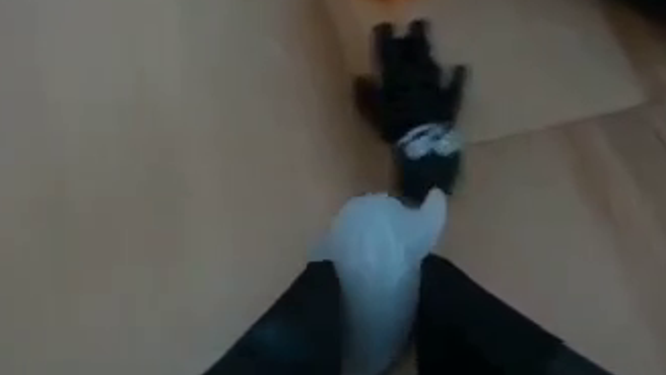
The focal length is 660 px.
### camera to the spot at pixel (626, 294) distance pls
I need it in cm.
11.3 cm.

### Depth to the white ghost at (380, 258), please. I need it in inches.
4.1 in.

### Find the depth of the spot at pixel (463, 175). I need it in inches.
4.8 in.

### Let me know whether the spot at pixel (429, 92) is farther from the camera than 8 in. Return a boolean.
False

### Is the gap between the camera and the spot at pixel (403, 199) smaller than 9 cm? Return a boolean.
False

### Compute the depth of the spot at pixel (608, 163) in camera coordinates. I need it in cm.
12.3 cm.

